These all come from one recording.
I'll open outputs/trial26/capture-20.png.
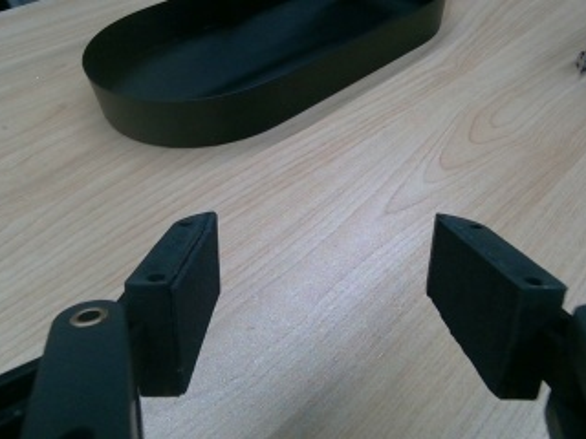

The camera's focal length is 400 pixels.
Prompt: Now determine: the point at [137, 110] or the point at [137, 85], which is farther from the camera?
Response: point at [137, 85]

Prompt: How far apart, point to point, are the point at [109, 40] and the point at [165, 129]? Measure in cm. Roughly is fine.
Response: 11

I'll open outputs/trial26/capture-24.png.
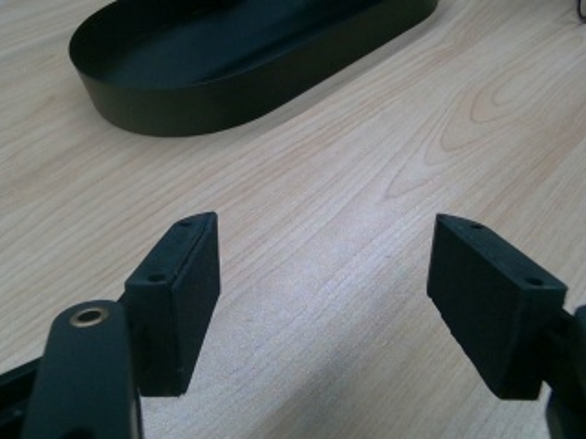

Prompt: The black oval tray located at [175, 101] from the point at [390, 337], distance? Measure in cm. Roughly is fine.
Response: 16

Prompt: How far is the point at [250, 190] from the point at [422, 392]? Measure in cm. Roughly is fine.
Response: 11

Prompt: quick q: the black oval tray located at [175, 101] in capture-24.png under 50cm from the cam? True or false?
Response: true

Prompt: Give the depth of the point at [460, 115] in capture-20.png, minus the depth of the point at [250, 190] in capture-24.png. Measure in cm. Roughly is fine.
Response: 4

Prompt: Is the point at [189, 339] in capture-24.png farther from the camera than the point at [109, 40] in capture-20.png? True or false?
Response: false

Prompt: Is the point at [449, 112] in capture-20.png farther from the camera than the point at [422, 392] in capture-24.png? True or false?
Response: true

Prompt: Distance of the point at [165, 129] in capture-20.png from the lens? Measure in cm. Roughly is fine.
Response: 22

